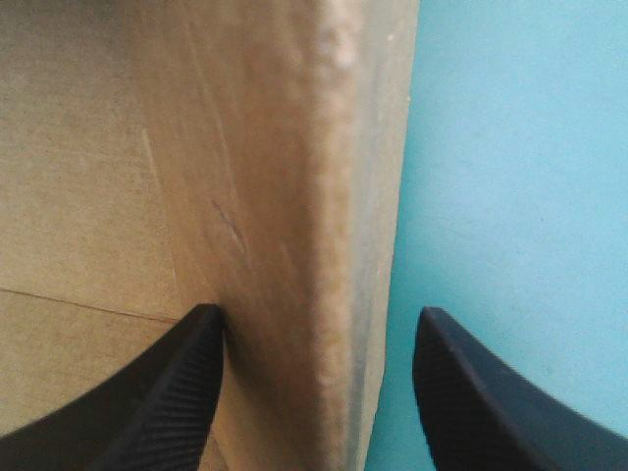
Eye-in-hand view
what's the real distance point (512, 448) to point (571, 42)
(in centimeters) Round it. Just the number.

20

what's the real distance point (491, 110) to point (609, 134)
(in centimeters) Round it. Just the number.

5

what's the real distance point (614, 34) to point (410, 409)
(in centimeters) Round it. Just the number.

18

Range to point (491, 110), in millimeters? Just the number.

218

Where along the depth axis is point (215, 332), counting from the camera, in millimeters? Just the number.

111

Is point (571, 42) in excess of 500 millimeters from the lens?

no

